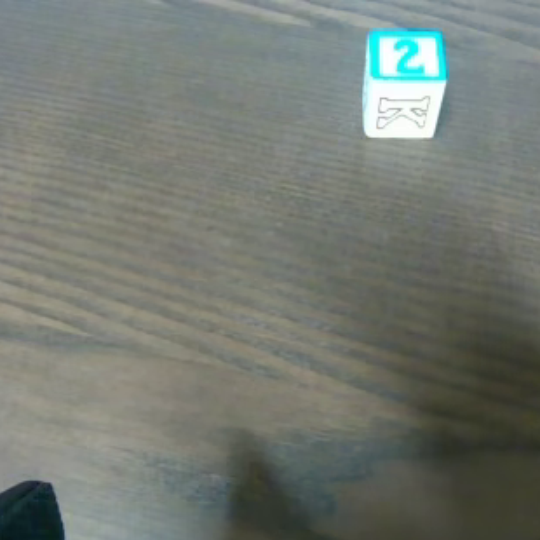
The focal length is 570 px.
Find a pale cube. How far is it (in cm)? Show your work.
Pixel: (405, 54)
Edges: (365, 82), (445, 86)
Size in pixels = sqrt((445 - 365)^2 + (86 - 82)^2) = 80 px
Actual size ≈ 3.0 cm
Distance from the camera = focal length * actual size / size in pixels = 570 * 3.0 / 80 = 21.4 cm
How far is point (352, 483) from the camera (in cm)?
17.3
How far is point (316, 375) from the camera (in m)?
0.189
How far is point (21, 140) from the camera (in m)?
0.239
